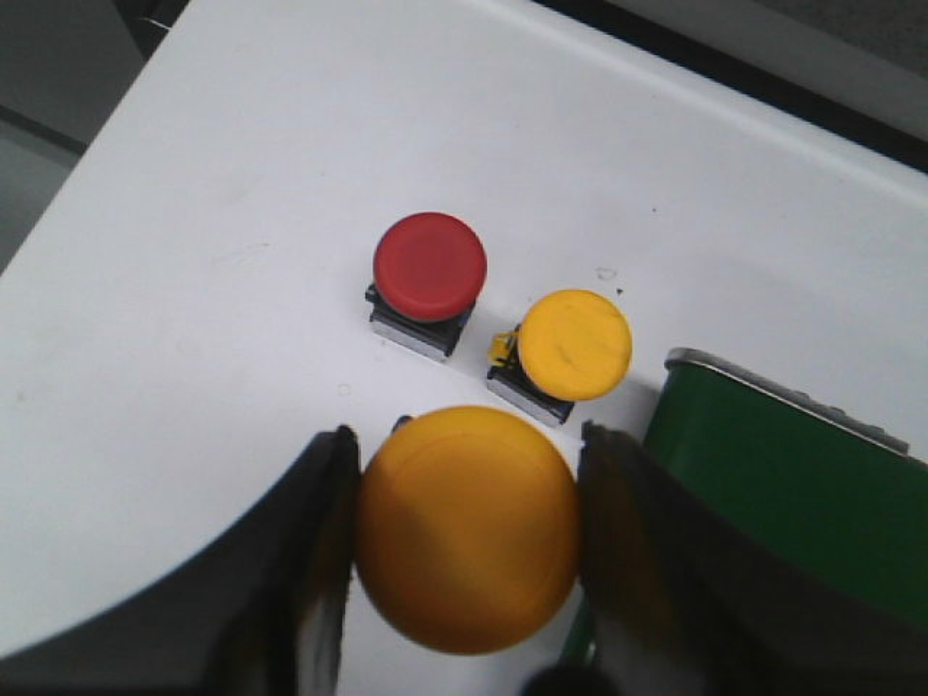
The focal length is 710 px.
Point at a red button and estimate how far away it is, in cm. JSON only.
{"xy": [429, 257], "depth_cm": 23.8}
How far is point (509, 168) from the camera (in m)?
0.333
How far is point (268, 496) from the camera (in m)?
0.097
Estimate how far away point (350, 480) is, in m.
0.117
